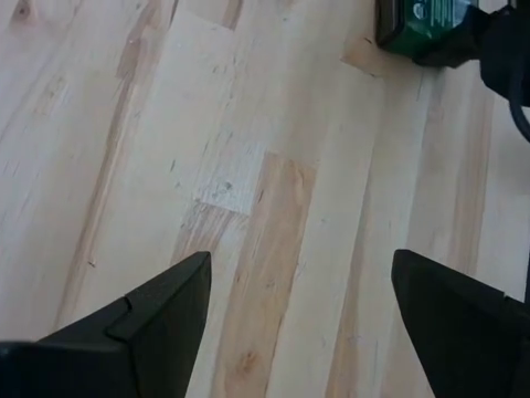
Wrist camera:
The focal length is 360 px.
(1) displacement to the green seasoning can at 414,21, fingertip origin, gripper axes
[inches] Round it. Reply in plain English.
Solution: 4 inches right, 4 inches up and 9 inches forward from the fingertips.
